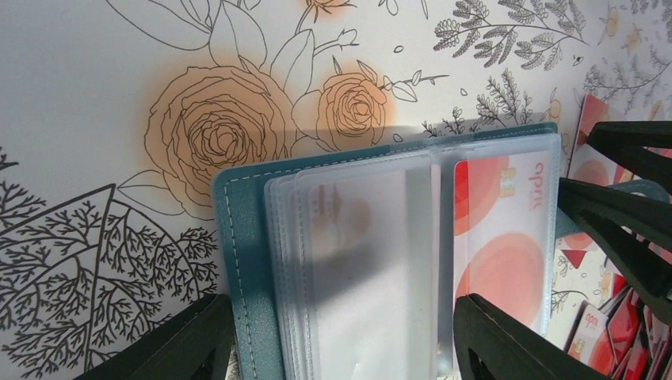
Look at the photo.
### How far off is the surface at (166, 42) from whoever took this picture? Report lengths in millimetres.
About 81 millimetres.

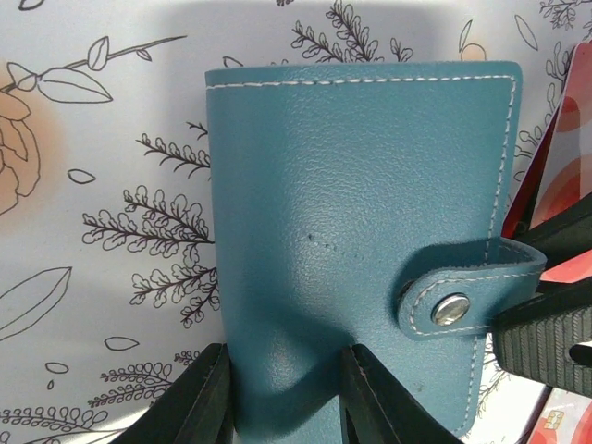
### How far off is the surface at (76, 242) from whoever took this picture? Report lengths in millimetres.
About 77 millimetres.

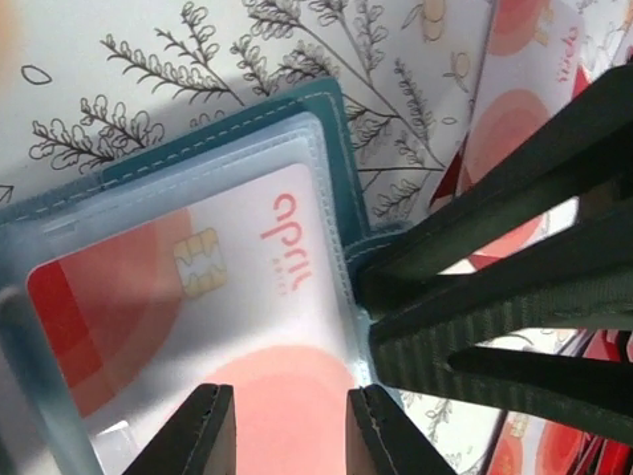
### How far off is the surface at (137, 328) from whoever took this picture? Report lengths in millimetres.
About 98 millimetres.

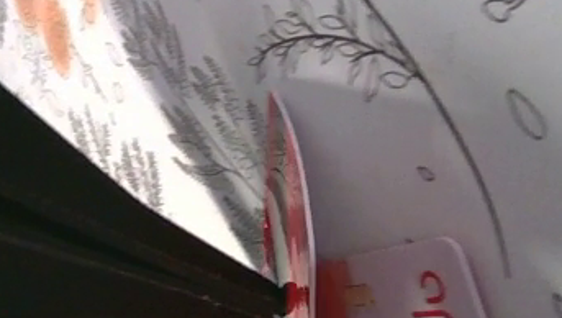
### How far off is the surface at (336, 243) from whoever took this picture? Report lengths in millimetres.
About 128 millimetres.

